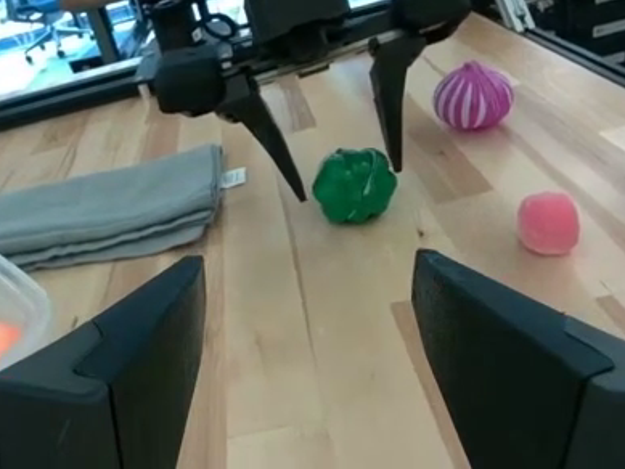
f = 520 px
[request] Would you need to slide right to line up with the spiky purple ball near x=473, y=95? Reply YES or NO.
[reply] YES
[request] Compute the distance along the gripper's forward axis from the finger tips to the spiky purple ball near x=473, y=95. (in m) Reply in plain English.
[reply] That'd be 0.279 metres.
